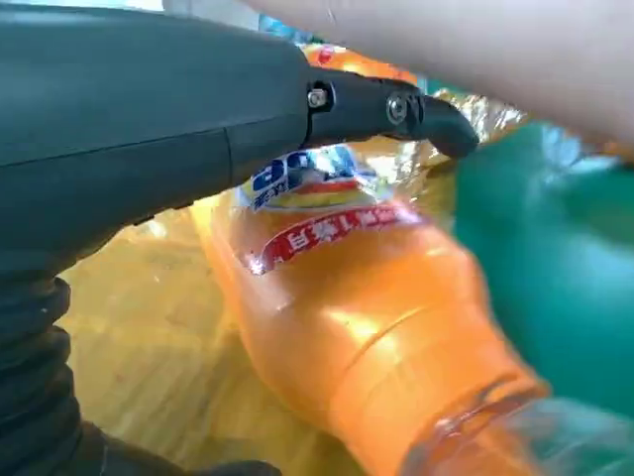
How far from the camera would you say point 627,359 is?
0.139m
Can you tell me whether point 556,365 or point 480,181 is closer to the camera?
Point 556,365
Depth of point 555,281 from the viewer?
0.178m
